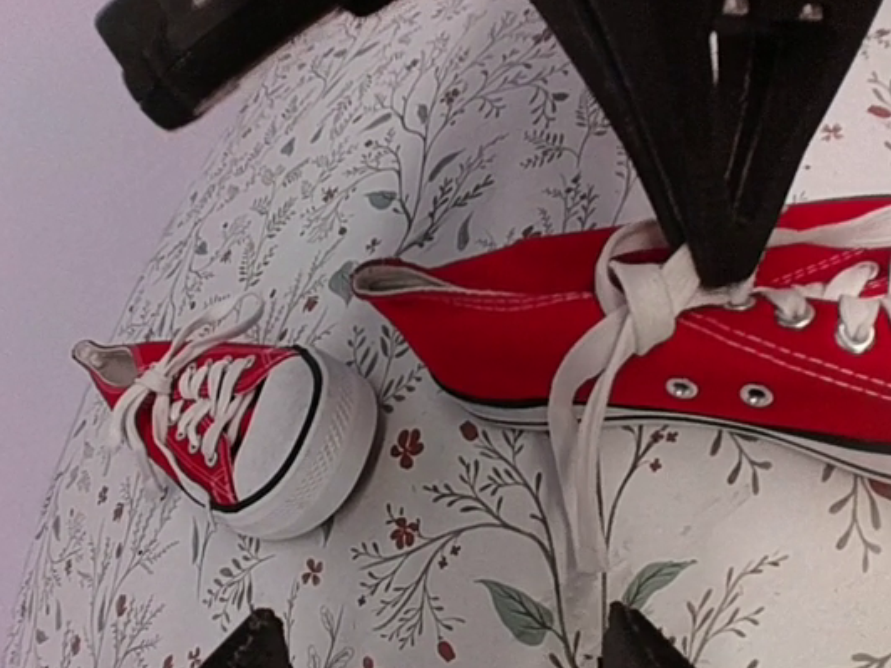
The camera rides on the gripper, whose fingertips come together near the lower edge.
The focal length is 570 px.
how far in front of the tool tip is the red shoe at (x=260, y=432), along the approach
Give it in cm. Looks like 11.7 centimeters.
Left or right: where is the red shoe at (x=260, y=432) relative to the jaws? Left, judging by the image.
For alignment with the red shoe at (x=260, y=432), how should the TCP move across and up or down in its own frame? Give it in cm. It's 7.3 centimeters left and 3.4 centimeters down.
